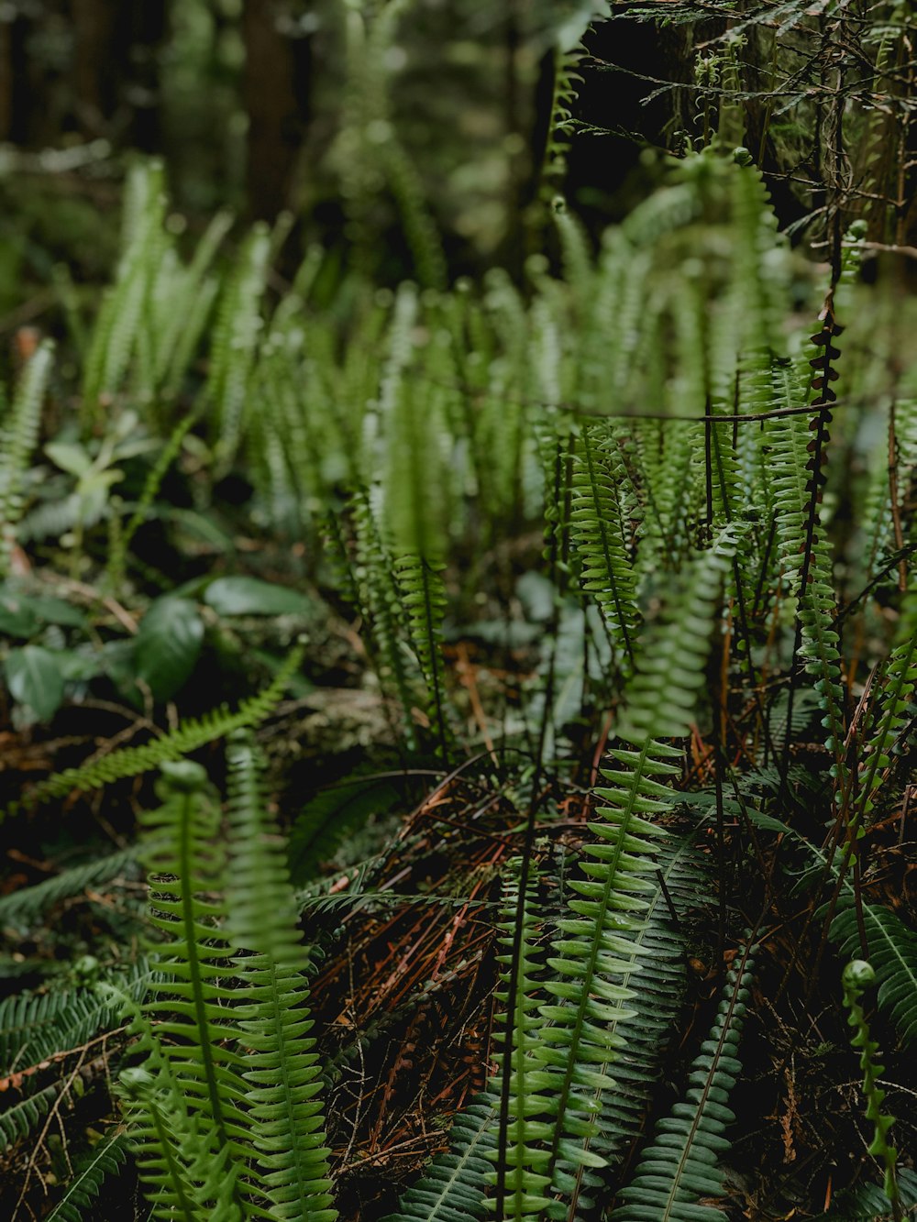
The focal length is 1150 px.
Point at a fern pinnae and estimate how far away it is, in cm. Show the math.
Position in the image: (622, 870)
Edge pixels: (553, 1173), (724, 533)
Size in the image = √((724 − 553)² + (1173 − 533)²) = 662 px
Actual size ≈ 35.5 cm
Distance = focal length × actual size / size in the image = 1150 × 35.5 / 662 = 61.7 cm
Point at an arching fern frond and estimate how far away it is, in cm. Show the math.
Position in the image: (695, 1125)
Edge pixels: (660, 1220), (751, 949)
Size in the image = √((751 − 660)² + (1220 − 949)²) = 286 px
Actual size ≈ 15.2 cm
Distance = focal length × actual size / size in the image = 1150 × 15.2 / 286 = 61.1 cm
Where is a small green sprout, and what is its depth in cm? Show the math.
Position in the image: (871, 1072)
Edge pixels: (851, 962), (895, 1216)
Size in the image = √((895 − 851)² + (1216 − 962)²) = 258 px
Actual size ≈ 12.0 cm
Distance = focal length × actual size / size in the image = 1150 × 12.0 / 258 = 53.5 cm
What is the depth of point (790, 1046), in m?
0.667
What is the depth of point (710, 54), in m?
0.756
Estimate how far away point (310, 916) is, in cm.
78.7
